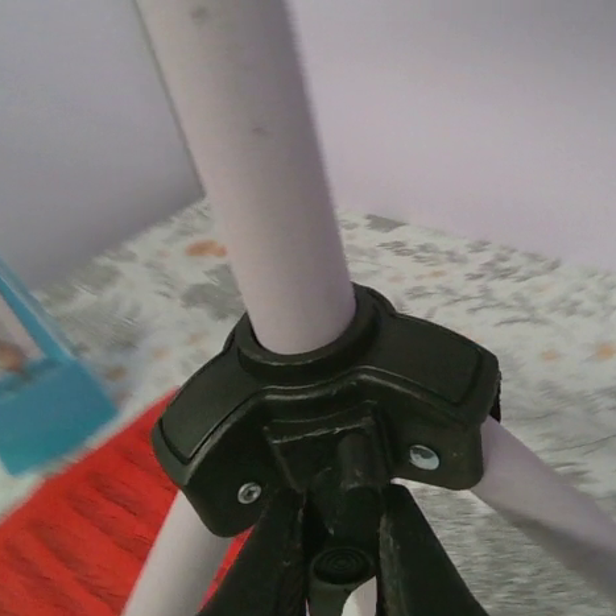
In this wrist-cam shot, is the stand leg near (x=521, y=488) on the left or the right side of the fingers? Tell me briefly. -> The stand leg near (x=521, y=488) is positioned to the gripper's right.
